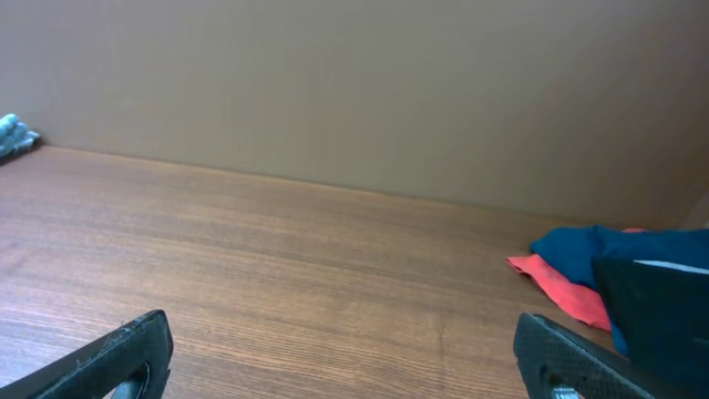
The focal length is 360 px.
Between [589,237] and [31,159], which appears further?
[31,159]

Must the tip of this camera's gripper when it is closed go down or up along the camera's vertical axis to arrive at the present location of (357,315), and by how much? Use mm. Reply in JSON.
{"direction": "down", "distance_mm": 80}

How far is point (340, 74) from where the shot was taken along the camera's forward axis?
20.93 inches

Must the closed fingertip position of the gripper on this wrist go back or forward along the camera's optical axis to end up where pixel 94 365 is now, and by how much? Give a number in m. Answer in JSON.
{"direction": "back", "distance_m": 0.028}

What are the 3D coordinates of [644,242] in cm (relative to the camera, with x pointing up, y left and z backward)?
(-5.2, -34.3, -41.7)

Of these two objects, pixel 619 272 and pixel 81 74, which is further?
pixel 81 74

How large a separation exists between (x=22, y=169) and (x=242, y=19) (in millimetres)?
421

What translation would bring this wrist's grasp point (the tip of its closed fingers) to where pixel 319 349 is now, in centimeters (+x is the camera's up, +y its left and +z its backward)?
(-9.6, 2.7, -21.6)

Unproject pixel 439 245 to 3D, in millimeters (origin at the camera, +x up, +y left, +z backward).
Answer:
(-64, -118, -484)

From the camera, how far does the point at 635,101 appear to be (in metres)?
0.49

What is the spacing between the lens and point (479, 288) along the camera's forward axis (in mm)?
409

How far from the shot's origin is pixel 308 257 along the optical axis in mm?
428

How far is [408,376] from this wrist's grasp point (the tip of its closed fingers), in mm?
235

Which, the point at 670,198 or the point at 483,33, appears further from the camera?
the point at 670,198

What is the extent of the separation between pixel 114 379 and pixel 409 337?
0.30 meters

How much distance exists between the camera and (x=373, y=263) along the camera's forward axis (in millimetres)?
432

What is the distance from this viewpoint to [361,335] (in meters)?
0.33

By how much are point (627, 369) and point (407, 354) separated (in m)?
0.28

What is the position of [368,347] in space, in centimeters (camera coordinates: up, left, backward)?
(-13.2, -1.5, -31.8)

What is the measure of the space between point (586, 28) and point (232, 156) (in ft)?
1.82

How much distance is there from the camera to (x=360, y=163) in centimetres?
59.1

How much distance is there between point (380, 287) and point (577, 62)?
40.3 cm

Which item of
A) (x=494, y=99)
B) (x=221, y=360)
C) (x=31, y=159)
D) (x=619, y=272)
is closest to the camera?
(x=221, y=360)

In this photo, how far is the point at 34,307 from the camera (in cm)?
32.1

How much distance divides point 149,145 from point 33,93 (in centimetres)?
21.0

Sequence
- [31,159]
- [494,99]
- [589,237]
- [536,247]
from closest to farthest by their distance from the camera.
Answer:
[589,237] < [536,247] < [494,99] < [31,159]

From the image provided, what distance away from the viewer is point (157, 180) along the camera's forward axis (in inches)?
22.71
